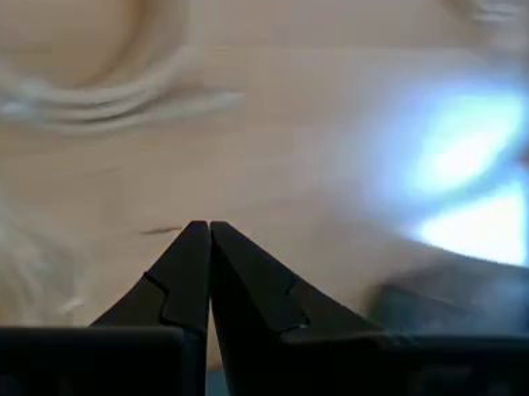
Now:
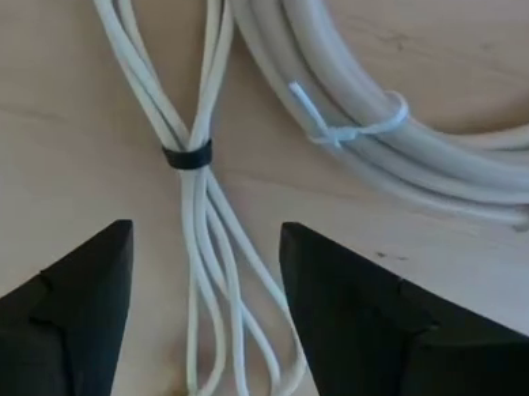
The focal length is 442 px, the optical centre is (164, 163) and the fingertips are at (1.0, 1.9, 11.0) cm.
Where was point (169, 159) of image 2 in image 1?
out of view
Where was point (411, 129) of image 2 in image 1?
[56, 91]
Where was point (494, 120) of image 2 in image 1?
[106, 69]
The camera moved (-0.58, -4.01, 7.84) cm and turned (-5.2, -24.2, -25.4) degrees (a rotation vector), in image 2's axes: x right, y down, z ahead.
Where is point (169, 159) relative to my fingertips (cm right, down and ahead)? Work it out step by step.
In image 1: out of view, so can't triangulate
Estimated depth ≈ 11.6 cm
Right of the camera = (x − centre x) × depth / focal length = (169 − 164) × 11.6 / 442 = 0.1 cm
Down from the camera = (y − centre y) × depth / focal length = (159 − 163) × 11.6 / 442 = -0.1 cm
Offset = (right, down, depth) − fingertips = (0.1, -0.1, 11.6) − (1.0, 1.9, 11.0) = (-0.9, -2.0, 0.6) cm
Would closing now pinch that exact spot? maybe
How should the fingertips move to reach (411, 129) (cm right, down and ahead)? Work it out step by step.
In image 1: (56, 91)
Lens distortion: small
With the camera's turn undone = (56, 91) rotated by (5.2, 24.2, 25.4) degrees = (291, 51)
Parallax in x = 291 − 411 = -120 px
Pixels from centre = 291 − 164 = 127 px
Depth = (focal length × move right − pixels from centre × move ahead) / parallax = (442 × (-0.58) − 127 × 7.84) / (-120) = (-256.36 − 995.68) / (-120) = -1252.04 / (-120) = 10.4 cm
Right of the camera = (x − centre x) × depth / focal length = (411 − 164) × 10.4 / 442 = 5.8 cm
Down from the camera = (y − centre y) × depth / focal length = (129 − 163) × 10.4 / 442 = -0.8 cm
Offset = (right, down, depth) − fingertips = (5.8, -0.8, 10.4) − (1.0, 1.9, 11.0) = (4.8, -2.7, -0.6) cm
Would closing now pinch that exact spot? no
